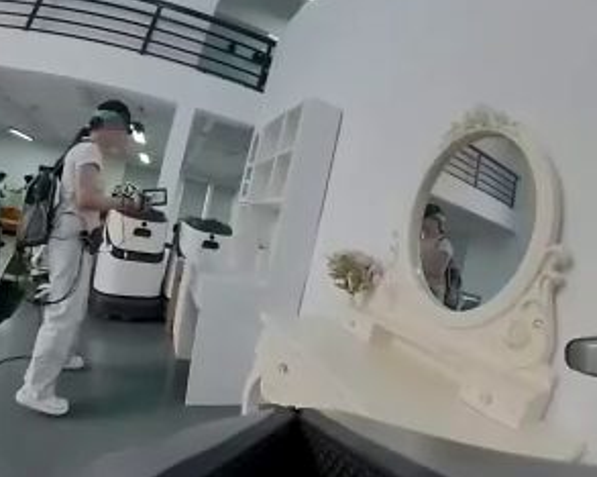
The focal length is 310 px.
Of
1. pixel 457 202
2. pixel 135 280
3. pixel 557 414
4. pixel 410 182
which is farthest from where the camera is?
pixel 135 280

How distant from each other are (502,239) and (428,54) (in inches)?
36.00

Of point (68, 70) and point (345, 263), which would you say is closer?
point (345, 263)

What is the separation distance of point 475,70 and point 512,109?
0.834 ft

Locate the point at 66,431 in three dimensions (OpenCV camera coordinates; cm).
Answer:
(-105.4, 85.3, 102.5)

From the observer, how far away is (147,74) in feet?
10.48

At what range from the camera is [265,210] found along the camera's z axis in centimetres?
220.6

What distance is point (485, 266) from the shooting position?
824mm

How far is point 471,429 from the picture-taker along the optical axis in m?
0.51

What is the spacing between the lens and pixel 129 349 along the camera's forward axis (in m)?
2.03

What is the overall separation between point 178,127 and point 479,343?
363.6cm

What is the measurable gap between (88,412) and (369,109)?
213.3 cm

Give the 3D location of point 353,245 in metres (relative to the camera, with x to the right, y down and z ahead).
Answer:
(0.263, 0.032, 1.451)

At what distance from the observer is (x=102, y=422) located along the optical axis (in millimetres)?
1175

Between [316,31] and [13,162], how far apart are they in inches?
223.65

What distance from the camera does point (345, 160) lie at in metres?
1.68

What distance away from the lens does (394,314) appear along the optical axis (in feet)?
3.48

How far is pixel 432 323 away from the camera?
903mm

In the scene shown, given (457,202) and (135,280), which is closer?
(457,202)

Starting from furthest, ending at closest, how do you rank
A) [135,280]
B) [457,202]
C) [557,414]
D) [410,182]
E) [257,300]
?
1. [135,280]
2. [257,300]
3. [410,182]
4. [457,202]
5. [557,414]

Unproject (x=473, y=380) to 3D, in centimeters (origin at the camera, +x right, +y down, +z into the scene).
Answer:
(41.2, 32.5, 61.7)

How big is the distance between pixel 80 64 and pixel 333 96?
9.989ft

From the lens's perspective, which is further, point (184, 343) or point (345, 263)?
point (184, 343)
